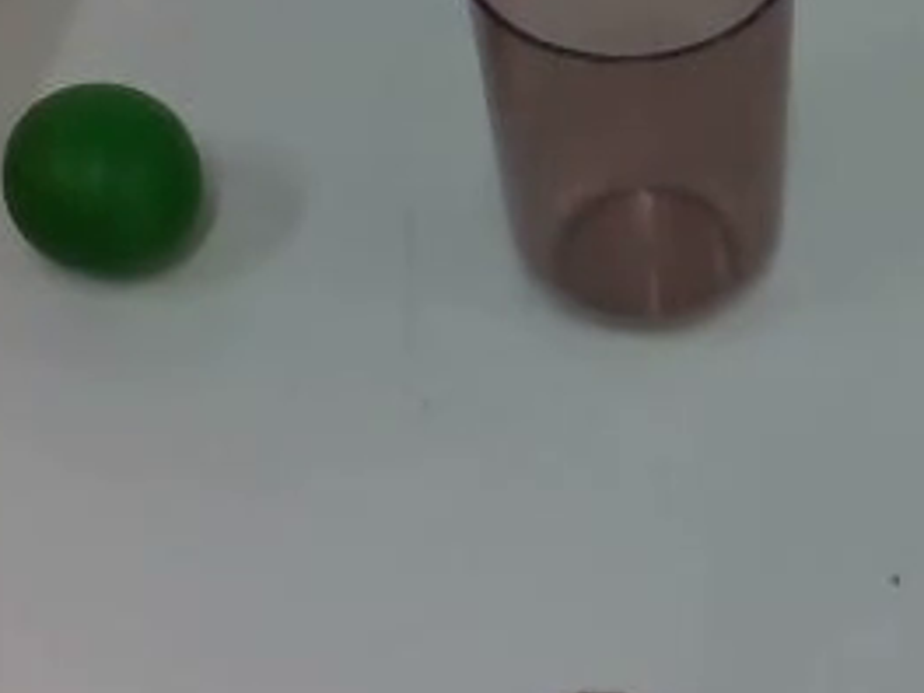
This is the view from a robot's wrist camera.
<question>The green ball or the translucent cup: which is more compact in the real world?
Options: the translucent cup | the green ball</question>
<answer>the green ball</answer>
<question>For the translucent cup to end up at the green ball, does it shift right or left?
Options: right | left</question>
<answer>left</answer>
